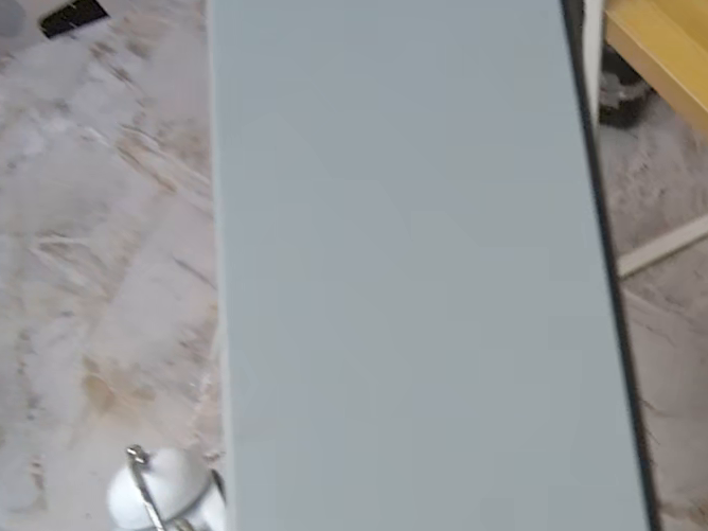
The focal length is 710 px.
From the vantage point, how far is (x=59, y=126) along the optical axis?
623 millimetres

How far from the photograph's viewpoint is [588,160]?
0.249 ft

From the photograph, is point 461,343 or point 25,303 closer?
point 461,343

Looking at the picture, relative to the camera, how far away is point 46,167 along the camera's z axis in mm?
593

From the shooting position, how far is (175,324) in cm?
46.8

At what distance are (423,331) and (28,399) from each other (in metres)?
0.436

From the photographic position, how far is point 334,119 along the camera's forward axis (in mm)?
85

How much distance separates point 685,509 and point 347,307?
0.302m

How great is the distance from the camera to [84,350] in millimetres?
472

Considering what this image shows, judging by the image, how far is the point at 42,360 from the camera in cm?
47.5

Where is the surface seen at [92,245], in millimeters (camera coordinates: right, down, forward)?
(-167, -7, 531)

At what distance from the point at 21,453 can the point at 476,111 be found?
42.0 centimetres

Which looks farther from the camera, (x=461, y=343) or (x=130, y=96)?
(x=130, y=96)

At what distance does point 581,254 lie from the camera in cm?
7.2

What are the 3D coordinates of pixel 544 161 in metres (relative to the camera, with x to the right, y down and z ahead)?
(0.021, -0.010, 0.077)

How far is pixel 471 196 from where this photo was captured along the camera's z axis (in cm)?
7.7

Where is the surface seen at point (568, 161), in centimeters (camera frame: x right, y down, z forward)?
(2.3, -1.0, 7.6)

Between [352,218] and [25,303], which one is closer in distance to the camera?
[352,218]

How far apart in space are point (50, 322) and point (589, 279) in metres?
0.473

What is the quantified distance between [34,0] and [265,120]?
742 millimetres

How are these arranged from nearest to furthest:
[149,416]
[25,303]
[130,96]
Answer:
[149,416] < [25,303] < [130,96]

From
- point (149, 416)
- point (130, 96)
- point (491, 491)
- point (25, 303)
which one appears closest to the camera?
point (491, 491)
